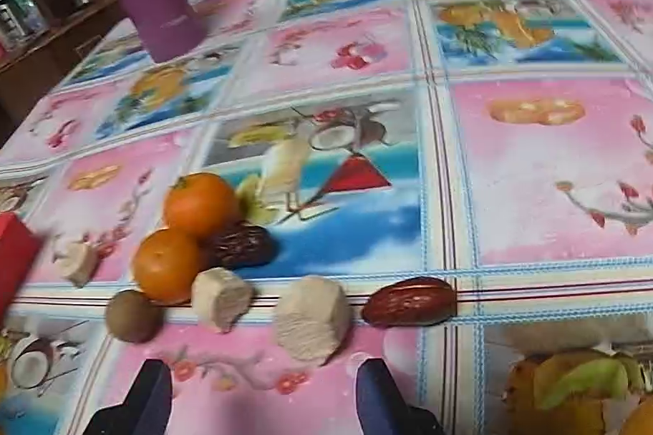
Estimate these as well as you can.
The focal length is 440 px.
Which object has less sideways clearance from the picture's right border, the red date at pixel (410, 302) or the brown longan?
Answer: the red date
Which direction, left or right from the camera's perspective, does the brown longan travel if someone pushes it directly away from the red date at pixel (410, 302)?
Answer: left
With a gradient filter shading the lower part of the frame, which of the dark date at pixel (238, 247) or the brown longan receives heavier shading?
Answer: the brown longan
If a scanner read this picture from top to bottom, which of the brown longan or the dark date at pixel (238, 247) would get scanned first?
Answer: the dark date
